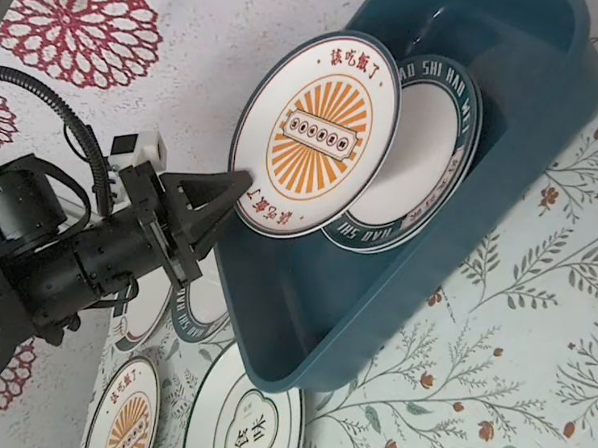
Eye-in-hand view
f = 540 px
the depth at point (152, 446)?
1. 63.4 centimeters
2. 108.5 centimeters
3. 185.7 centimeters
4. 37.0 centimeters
1. 63.4 centimeters
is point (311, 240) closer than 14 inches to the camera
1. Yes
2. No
2. No
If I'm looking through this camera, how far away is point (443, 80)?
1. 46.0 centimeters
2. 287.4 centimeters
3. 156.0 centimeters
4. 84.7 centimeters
1. 46.0 centimeters
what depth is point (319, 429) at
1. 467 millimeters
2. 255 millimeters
1. 467 millimeters
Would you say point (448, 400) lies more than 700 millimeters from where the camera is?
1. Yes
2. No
2. No
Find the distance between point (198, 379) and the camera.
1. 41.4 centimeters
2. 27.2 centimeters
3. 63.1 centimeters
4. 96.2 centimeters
3. 63.1 centimeters
